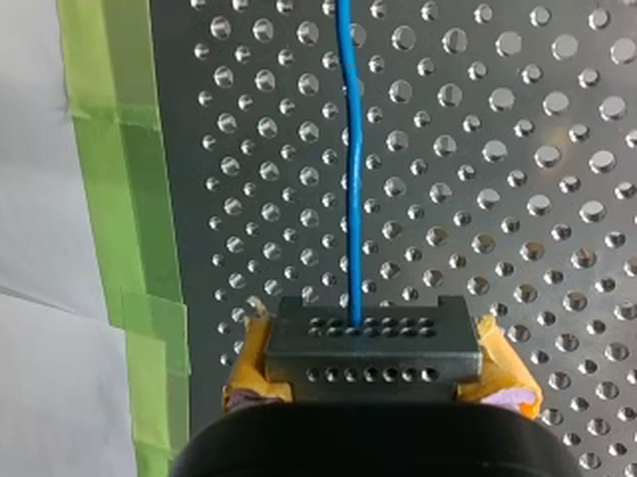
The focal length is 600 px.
Question: Report the depth value at pixel [604, 203].
Options: 0.08 metres | 0.23 metres | 0.14 metres | 0.05 metres
Answer: 0.23 metres

Question: Give me the range from the camera to pixel [552, 88].
Options: 0.22 metres | 0.10 metres
Answer: 0.22 metres

Question: Pixel [156, 281] and pixel [570, 189]: which of them is farther from the lens?
Options: pixel [570, 189] | pixel [156, 281]
Answer: pixel [156, 281]

Question: What's the z-distance of pixel [452, 201] from the camera?
Options: 0.25 metres | 0.37 metres | 0.17 metres | 0.12 metres
Answer: 0.25 metres

Question: camera to pixel [359, 30] distance pls
Options: 0.24 metres | 0.14 metres
Answer: 0.24 metres

